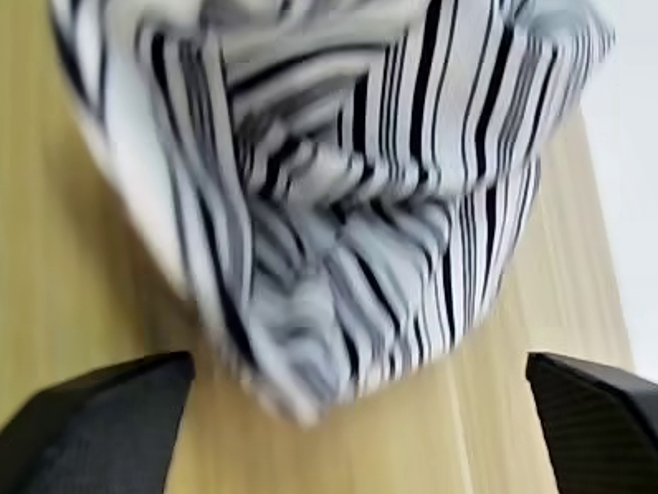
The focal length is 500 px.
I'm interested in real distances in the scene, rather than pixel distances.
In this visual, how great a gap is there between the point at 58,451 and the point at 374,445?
0.425 ft

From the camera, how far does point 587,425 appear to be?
0.075 m

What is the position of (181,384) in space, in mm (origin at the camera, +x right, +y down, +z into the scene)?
(-27, 25, 87)

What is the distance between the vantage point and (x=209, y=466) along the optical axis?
0.389ft

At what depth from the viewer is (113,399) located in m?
0.066

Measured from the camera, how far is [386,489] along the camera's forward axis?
16.4 centimetres

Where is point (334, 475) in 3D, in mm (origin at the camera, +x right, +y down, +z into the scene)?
(2, 72, 149)

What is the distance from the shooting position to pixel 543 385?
0.091m

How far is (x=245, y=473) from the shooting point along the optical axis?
126 mm

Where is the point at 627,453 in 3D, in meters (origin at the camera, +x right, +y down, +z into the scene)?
(0.039, 0.027, 0.064)

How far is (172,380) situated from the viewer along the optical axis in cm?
8.4

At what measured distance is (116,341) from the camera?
11.0 cm

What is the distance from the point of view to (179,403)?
0.087 m
